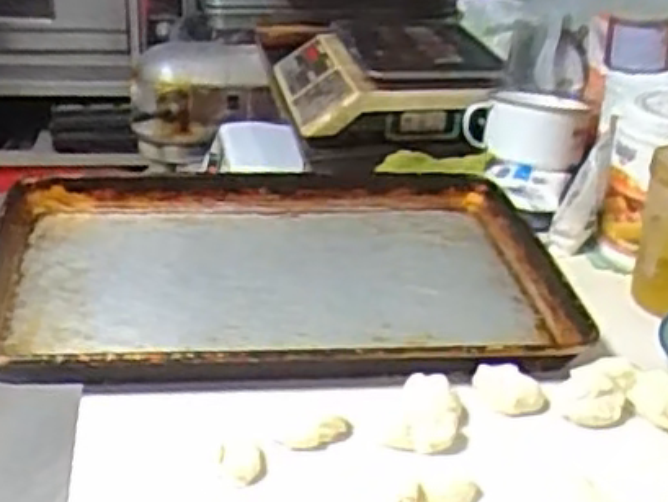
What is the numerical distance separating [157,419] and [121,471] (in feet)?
0.26

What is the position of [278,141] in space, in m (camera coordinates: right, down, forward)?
(-0.093, -0.182, 1.667)

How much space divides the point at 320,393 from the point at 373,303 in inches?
7.12

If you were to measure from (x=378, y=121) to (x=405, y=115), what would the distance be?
0.04 m

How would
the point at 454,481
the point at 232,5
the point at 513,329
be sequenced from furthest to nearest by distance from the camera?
the point at 232,5 → the point at 513,329 → the point at 454,481

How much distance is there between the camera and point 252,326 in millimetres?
1054

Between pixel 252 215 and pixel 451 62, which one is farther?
pixel 451 62

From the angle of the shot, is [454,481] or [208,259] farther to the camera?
[208,259]

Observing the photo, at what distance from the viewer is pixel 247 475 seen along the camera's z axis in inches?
32.84

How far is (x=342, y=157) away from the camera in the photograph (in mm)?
1553

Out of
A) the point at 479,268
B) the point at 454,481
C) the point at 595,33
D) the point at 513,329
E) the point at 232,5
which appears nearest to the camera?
the point at 454,481

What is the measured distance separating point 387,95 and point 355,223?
26.3cm

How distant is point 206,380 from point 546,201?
0.55 m

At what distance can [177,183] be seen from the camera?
51.21 inches

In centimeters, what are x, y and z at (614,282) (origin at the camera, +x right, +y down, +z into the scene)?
(32.2, 3.6, 116.1)

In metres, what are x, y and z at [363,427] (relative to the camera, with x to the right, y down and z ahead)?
(0.026, 0.158, 0.898)

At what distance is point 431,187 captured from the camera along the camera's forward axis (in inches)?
52.16

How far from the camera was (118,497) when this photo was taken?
80.2 centimetres

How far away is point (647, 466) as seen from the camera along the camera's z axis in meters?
0.84

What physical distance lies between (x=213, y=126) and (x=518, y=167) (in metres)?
0.87

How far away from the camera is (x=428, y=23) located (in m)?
1.76

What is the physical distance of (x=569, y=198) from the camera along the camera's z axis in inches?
47.75

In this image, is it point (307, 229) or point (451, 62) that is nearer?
point (307, 229)
